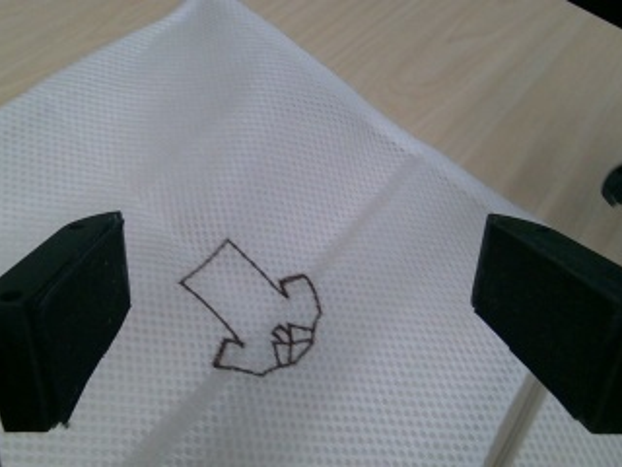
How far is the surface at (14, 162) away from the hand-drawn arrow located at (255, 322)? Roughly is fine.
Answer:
Around 16 cm
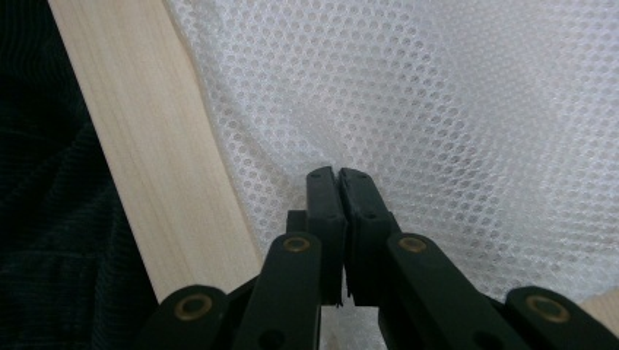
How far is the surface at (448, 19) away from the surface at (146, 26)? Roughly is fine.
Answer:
Around 12 cm
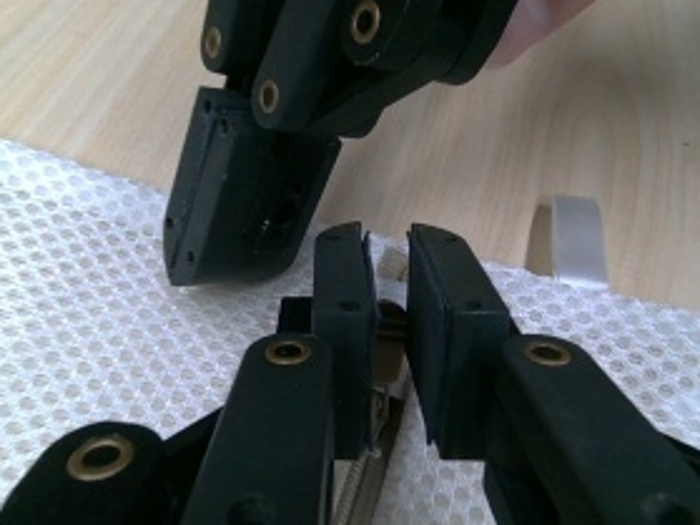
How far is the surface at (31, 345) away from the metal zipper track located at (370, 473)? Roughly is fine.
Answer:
Around 7 cm
